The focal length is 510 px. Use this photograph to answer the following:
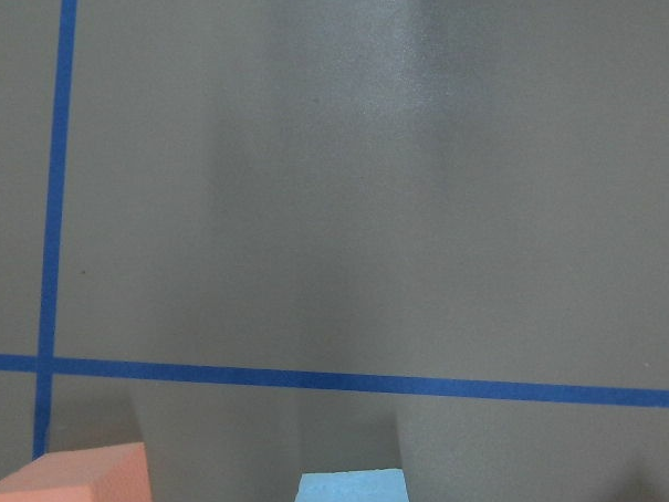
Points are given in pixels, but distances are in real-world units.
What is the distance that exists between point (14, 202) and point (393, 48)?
0.247 metres

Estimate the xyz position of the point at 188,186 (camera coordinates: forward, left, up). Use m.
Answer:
(0.305, 0.087, 0.039)

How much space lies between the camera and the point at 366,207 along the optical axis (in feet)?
0.977

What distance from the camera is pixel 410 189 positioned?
296 millimetres

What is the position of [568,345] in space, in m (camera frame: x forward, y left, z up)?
(0.290, -0.134, -0.054)

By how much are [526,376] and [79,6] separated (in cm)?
34.6

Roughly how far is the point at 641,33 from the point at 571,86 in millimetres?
50

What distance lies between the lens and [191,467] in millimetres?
306

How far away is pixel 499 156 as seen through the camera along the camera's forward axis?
29.2 cm

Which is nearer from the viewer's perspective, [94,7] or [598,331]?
[598,331]

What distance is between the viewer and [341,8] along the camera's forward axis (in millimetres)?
297

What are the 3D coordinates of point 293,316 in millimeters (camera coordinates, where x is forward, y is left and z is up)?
(301, 24, -39)

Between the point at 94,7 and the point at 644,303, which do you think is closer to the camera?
the point at 644,303

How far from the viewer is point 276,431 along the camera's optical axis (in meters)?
0.302

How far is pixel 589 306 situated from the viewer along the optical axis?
289 mm

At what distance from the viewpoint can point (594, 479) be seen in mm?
289

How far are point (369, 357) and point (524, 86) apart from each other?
18.0 centimetres

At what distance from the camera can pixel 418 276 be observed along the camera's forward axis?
0.296 meters

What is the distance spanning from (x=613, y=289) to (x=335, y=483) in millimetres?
191

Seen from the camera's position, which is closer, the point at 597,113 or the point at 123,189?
the point at 597,113

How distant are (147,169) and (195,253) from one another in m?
0.058
